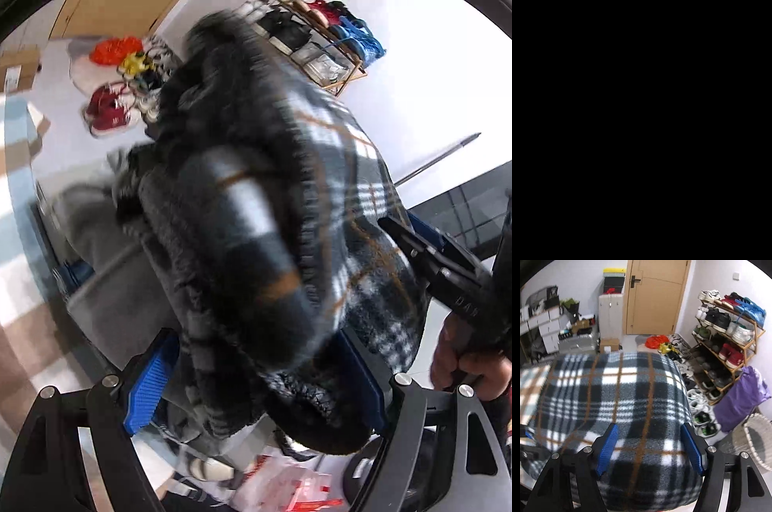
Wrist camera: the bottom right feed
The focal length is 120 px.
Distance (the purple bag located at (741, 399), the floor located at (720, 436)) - 0.325 m.
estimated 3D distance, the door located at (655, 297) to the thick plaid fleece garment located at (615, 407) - 2.025 m.
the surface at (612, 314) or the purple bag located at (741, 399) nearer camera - The purple bag located at (741, 399).
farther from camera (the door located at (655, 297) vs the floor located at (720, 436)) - The door.
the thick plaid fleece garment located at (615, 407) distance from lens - 0.133 m.
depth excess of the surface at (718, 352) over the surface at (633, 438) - 0.680 m.
